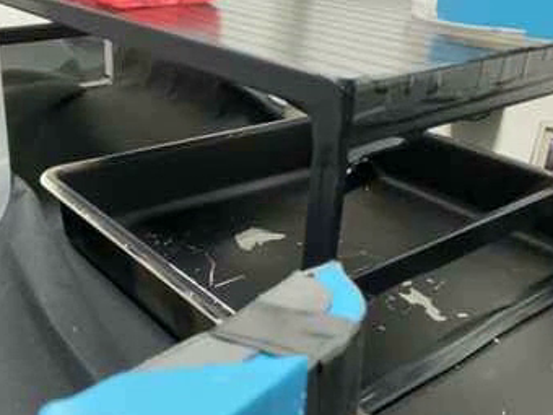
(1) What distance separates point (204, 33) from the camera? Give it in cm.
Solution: That's 30.1 cm.
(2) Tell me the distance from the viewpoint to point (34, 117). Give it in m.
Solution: Looks like 0.642 m.
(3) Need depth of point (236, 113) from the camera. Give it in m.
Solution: Roughly 0.697 m.
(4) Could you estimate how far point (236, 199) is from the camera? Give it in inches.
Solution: 20.0 in.
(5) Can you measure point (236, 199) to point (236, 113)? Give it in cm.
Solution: Looks like 20.7 cm.
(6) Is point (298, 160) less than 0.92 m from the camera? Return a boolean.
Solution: True
